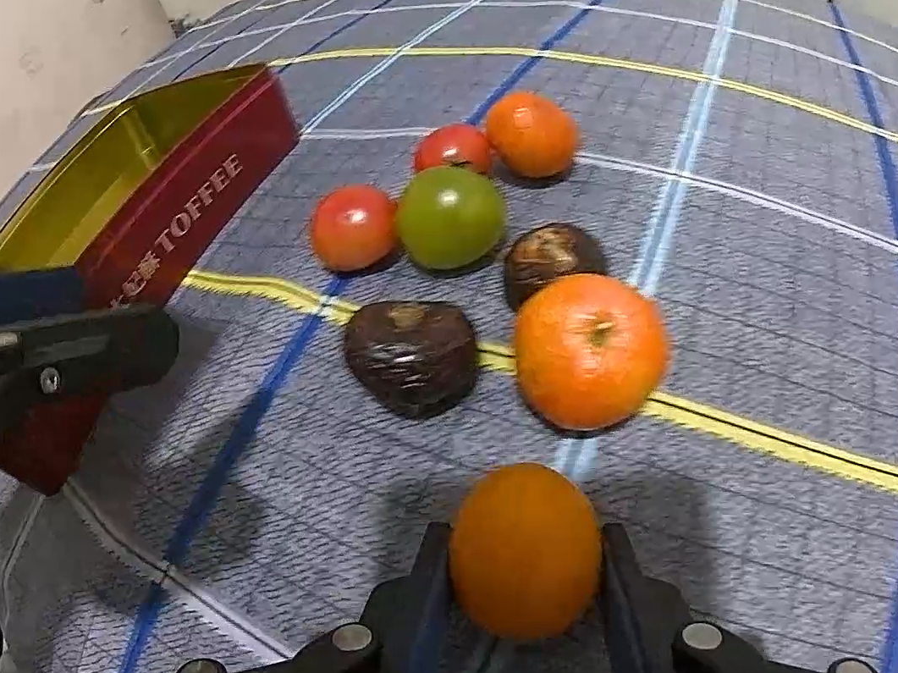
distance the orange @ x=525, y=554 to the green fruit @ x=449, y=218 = 0.11 metres.
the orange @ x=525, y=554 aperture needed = 0.03 metres.
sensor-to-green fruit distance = 0.16 metres.
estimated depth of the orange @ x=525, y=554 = 0.10 metres.
